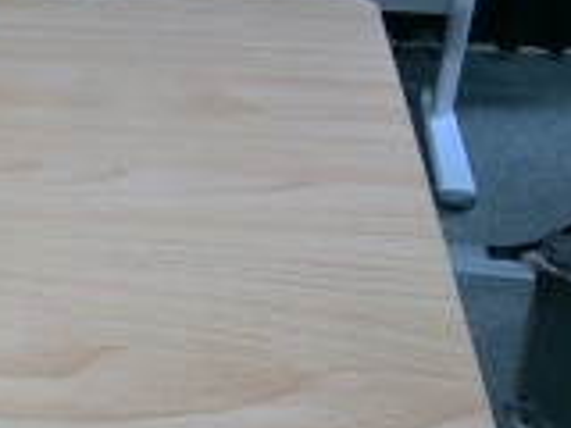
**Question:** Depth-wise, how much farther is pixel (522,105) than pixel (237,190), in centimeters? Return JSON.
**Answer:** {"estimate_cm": 159.0}

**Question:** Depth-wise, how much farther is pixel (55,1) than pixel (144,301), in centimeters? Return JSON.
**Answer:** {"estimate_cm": 23.9}

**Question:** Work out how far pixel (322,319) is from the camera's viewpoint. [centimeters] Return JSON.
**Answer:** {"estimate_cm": 21.4}

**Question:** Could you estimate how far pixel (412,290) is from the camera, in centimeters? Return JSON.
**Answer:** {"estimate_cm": 22.9}

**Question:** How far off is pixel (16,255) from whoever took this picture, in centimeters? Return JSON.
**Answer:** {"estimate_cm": 22.4}

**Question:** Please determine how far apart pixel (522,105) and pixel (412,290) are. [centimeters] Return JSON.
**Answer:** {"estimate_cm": 172.0}

